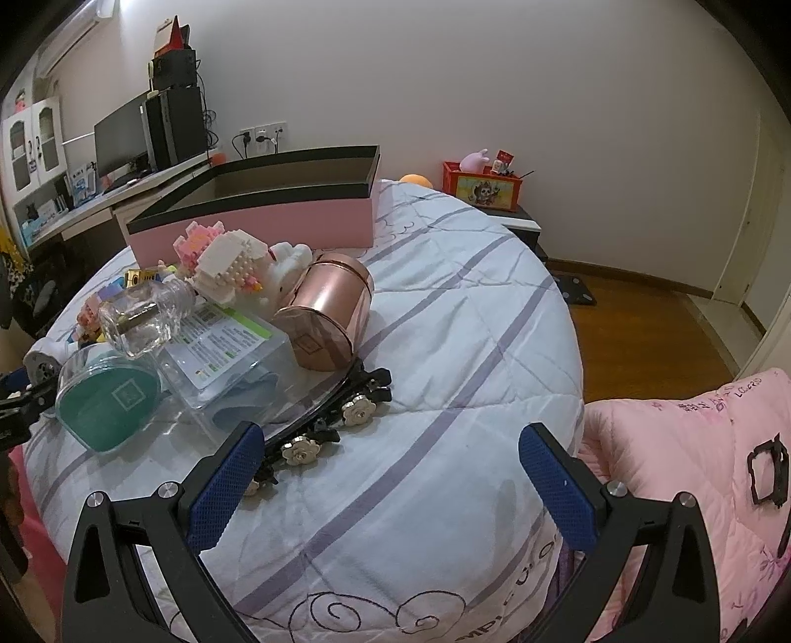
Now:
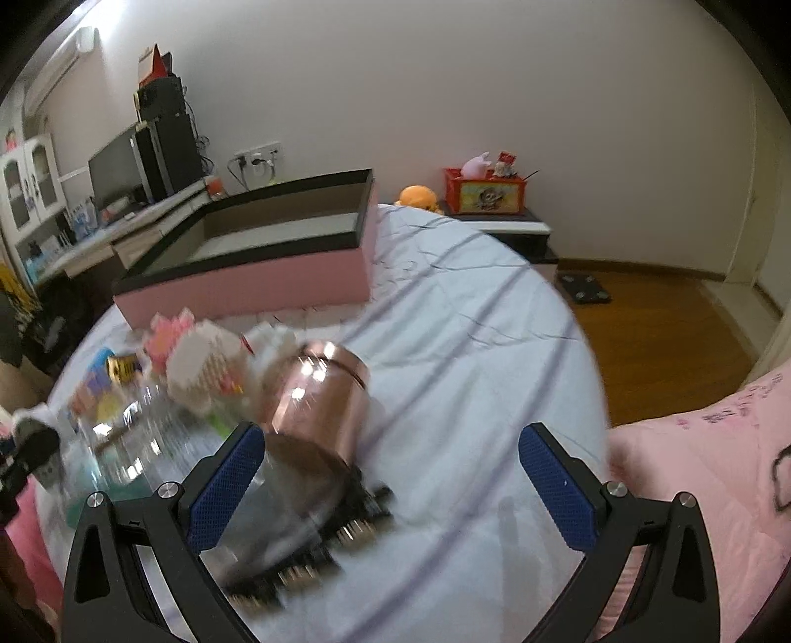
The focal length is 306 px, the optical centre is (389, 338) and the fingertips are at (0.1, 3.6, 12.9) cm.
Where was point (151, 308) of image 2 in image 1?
[163, 245]
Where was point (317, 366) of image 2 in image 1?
[334, 268]
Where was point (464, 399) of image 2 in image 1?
[454, 319]
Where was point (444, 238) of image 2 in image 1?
[440, 207]
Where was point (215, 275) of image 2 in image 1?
[229, 215]
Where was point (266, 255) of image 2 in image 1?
[280, 200]
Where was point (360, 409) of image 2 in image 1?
[365, 312]
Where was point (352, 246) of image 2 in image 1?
[362, 196]
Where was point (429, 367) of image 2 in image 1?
[423, 294]
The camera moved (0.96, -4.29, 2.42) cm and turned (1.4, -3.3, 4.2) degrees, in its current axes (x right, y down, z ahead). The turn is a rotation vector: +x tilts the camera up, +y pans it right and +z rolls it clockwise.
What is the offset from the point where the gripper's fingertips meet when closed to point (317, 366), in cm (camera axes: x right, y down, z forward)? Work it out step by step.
Match in image 1: (334, 268)
Lens distortion: small
Corrected for the turn = (334, 268) rotated by (-1.4, 3.3, -4.2) degrees = (348, 280)
Parallax in y = 280 - 366 = -86 px
Pixels from centre = 280 - 338 = -58 px
Depth = (focal length * move down - pixels from centre * move ahead) / parallax = (306 * (-4.29) - (-58) * 2.42) / (-86) = (-1312.74 - (-140.36)) / (-86) = -1172.38 / (-86) = 13.6 cm
Right of the camera = (x - centre x) * depth / focal length = (317 - 389) * 13.6 / 306 = -3.2 cm
Down from the camera = (y - centre y) * depth / focal length = (366 - 338) * 13.6 / 306 = 1.2 cm
Offset = (right, down, depth) - fingertips = (-3.2, 1.2, 13.6) - (0.1, 3.6, 12.9) = (-3.3, -2.4, 0.7) cm
Would the fingertips close on that exact spot? no
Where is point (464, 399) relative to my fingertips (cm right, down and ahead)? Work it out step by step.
Match in image 1: (454, 319)
Lens distortion: small
Corrected for the turn = (454, 319) rotated by (-1.4, 3.3, -4.2) degrees = (471, 321)
Parallax in y = 321 - 399 = -78 px
Pixels from centre = 321 - 338 = -17 px
Depth = (focal length * move down - pixels from centre * move ahead) / parallax = (306 * (-4.29) - (-17) * 2.42) / (-78) = (-1312.74 - (-41.14)) / (-78) = -1271.6 / (-78) = 16.3 cm
Right of the camera ≈ 4.2 cm
Down from the camera ≈ 3.4 cm
Offset = (right, down, depth) - fingertips = (4.2, 3.4, 16.3) - (0.1, 3.6, 12.9) = (4.1, -0.2, 3.4) cm
Would the fingertips close on that exact spot? no
